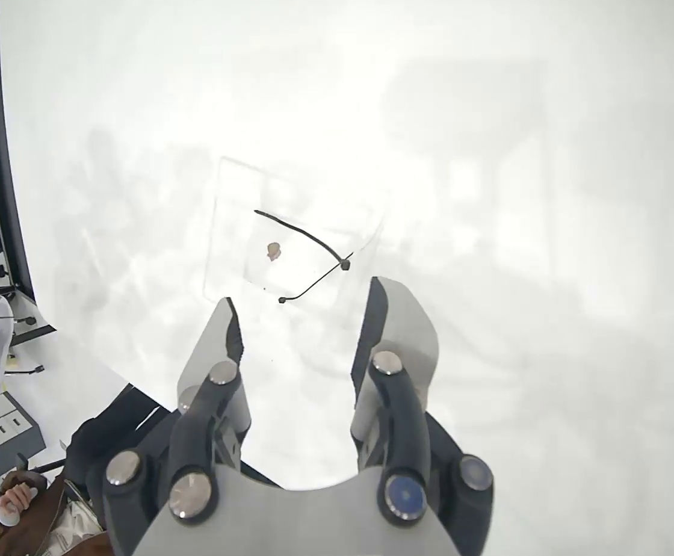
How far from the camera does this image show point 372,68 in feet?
0.509

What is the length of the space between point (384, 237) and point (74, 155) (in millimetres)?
323

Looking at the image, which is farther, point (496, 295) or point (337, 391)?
point (337, 391)

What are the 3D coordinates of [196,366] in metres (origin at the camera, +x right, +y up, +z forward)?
(-0.044, -0.028, 0.086)

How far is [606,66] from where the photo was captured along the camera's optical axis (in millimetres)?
122

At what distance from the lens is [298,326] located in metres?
0.222

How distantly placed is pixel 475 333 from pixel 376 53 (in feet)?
0.550

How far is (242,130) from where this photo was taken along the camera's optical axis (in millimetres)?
192

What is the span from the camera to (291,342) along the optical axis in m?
0.229

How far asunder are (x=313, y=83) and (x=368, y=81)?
0.034 metres

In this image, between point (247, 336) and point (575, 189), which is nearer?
point (575, 189)

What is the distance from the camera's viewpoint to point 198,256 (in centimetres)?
23.9

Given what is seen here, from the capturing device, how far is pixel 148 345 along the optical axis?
0.304 metres

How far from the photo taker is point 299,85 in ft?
0.558

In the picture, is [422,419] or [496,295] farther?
[496,295]

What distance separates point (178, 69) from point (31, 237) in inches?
13.54

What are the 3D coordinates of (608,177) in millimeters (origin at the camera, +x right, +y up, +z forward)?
(126, 47, 135)

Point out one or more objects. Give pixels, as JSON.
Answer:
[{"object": "clear sheet", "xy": [233, 195]}, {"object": "zip tie", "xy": [344, 263]}]
